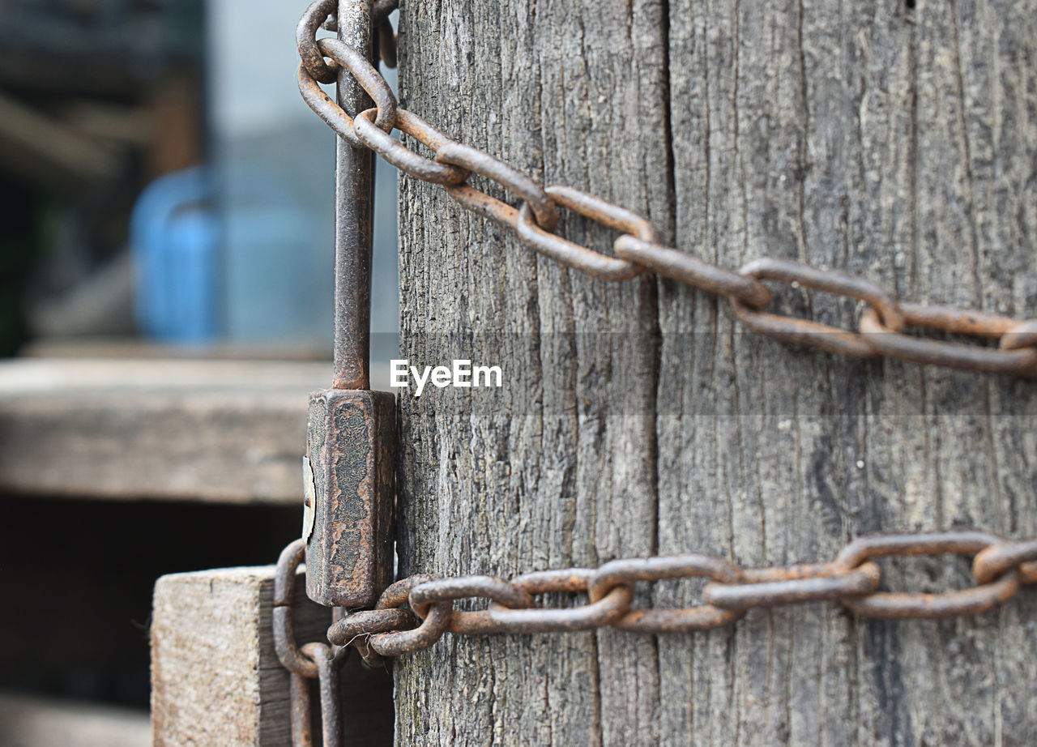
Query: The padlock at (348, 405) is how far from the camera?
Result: about 39.7 cm
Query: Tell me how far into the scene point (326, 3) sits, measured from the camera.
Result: about 40.4 cm
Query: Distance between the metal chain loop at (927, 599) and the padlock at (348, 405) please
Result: about 14.6 cm
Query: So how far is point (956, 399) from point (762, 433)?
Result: about 4.3 cm
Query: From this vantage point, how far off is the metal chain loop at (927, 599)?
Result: about 34.1 cm
